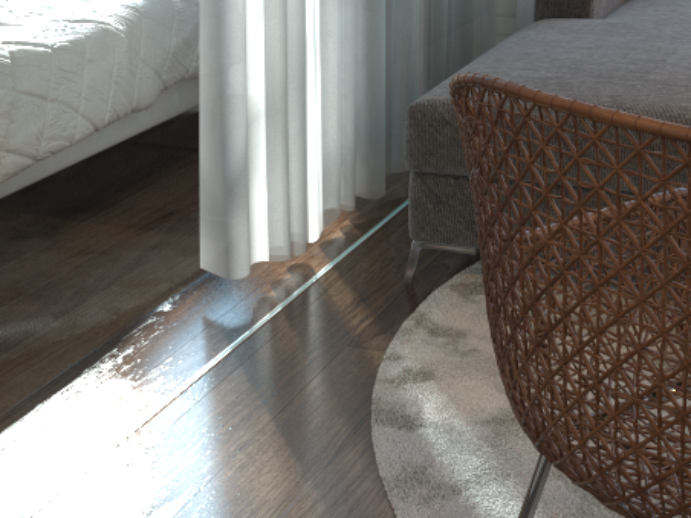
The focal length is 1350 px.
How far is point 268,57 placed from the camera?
2.60m

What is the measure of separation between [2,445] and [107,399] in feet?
0.96

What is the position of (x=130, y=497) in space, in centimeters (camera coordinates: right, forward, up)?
(-33, 207, -37)

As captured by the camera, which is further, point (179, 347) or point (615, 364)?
point (179, 347)

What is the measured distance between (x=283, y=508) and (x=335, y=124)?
114cm

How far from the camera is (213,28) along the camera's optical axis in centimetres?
237

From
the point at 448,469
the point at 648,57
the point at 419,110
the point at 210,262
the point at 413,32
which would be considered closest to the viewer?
the point at 448,469

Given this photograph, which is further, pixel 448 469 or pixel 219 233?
pixel 219 233

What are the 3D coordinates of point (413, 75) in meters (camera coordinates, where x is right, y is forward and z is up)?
(0.17, 3.41, 0.46)

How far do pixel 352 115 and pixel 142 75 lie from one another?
954 millimetres

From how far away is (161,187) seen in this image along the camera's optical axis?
2266 millimetres

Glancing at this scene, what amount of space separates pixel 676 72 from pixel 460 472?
1145 millimetres

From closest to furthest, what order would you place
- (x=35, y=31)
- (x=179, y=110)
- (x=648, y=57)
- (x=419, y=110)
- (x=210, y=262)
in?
(x=35, y=31)
(x=179, y=110)
(x=210, y=262)
(x=419, y=110)
(x=648, y=57)

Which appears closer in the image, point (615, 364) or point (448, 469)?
point (615, 364)

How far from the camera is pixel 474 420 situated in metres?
2.30

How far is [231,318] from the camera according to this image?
8.51 ft

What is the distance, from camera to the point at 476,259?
10.1ft

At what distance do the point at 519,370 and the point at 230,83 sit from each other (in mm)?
999

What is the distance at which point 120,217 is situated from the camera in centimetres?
215

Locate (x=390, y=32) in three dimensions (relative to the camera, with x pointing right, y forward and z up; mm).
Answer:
(104, 3218, 534)

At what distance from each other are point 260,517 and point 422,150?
1041mm

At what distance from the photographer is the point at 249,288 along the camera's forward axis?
8.71 ft

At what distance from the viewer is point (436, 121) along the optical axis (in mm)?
2781
